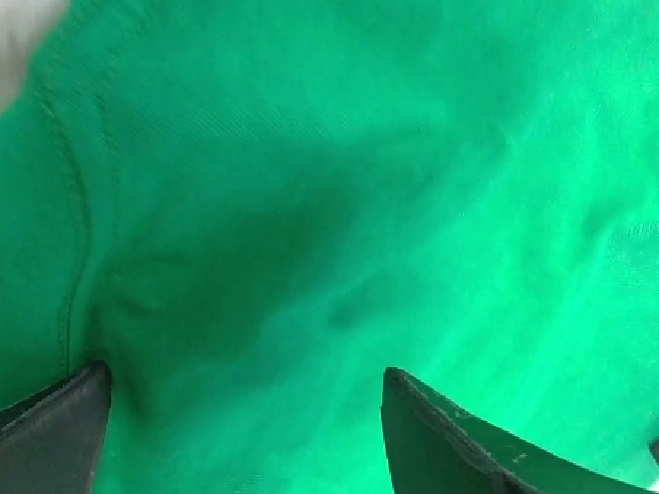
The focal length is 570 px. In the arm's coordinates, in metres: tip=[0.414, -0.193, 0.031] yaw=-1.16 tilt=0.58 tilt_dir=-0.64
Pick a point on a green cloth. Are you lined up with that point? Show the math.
Green cloth: at (271, 181)
Where the gripper would land: (215, 343)
Gap right in the image ≈ 0.018 m
Gap up in the image ≈ 0.044 m
Image right, in the arm's axes = (cos(yaw), sin(yaw)) = (cos(-1.16), sin(-1.16)) = (0.399, -0.917)
Image up, in the arm's axes = (-sin(yaw), cos(yaw)) = (0.917, 0.399)
Move = gap right × image right + gap up × image up = 0.018 × (0.399, -0.917) + 0.044 × (0.917, 0.399) = (0.048, 0.001) m
New position = tip + move = (0.414, -0.193) + (0.048, 0.001) = (0.462, -0.192) m
Distance to move = √(0.048² + 0.001²) = 0.048 m
Lined up (within 0.02 m)? 0.048 ≥ 0.02, so no
